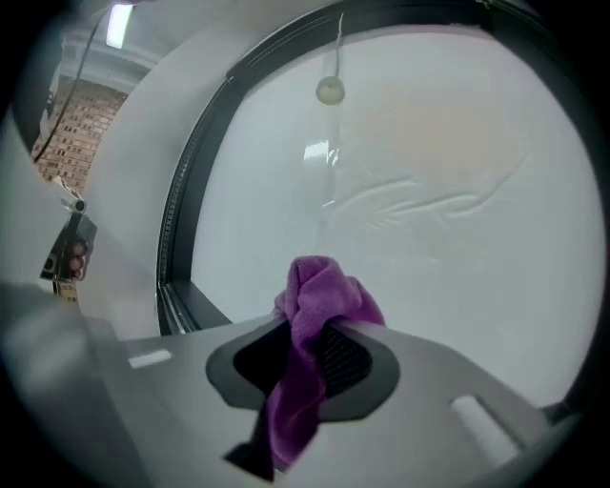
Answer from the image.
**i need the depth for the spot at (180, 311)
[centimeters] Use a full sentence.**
From where the picture was taken, the spot at (180, 311) is about 20.1 cm away.

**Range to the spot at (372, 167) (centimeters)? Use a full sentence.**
Relative to the camera, the spot at (372, 167) sits at a depth of 13.9 cm.

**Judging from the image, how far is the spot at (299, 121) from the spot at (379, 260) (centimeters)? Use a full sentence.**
As the crow flies, the spot at (299, 121) to the spot at (379, 260) is 25.9 cm.

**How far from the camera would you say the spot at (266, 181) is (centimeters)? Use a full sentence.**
The range from the camera to the spot at (266, 181) is 22.7 cm.

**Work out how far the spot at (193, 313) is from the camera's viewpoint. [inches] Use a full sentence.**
From the viewpoint of this photo, the spot at (193, 313) is 8.1 in away.

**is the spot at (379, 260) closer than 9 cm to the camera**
No

